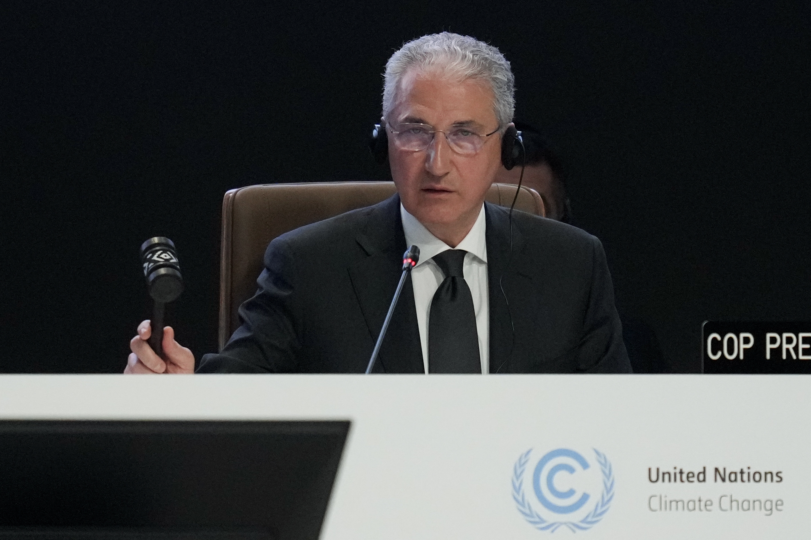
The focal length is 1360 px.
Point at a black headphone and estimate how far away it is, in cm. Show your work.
Pixel: (507, 145)
Endpoints: (369, 143), (520, 148)
Apparent size = sqrt((520 - 369)**2 + (148 - 143)**2) = 151 px
Physical size ~ 20.8 cm
Depth = focal length * physical size / apparent size = 1360 * 20.8 / 151 = 187.3 cm
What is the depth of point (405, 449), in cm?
105.2
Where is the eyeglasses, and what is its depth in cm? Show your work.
Pixel: (427, 133)
Endpoints: (392, 134), (497, 132)
Apparent size = sqrt((497 - 392)**2 + (134 - 132)**2) = 105 px
Physical size ~ 14.2 cm
Depth = focal length * physical size / apparent size = 1360 * 14.2 / 105 = 183.9 cm
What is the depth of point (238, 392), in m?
1.048
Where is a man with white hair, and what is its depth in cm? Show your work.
Pixel: (457, 239)
Endpoints: (133, 372), (559, 223)
Apparent size = sqrt((559 - 133)**2 + (372 - 223)**2) = 451 px
Physical size ~ 60.6 cm
Depth = focal length * physical size / apparent size = 1360 * 60.6 / 451 = 182.7 cm
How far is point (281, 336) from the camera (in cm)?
180.6
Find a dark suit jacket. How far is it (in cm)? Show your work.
Pixel: (363, 279)
Endpoints: (240, 308), (613, 295)
Apparent size = sqrt((613 - 240)**2 + (308 - 295)**2) = 373 px
Physical size ~ 50.1 cm
Depth = focal length * physical size / apparent size = 1360 * 50.1 / 373 = 182.7 cm
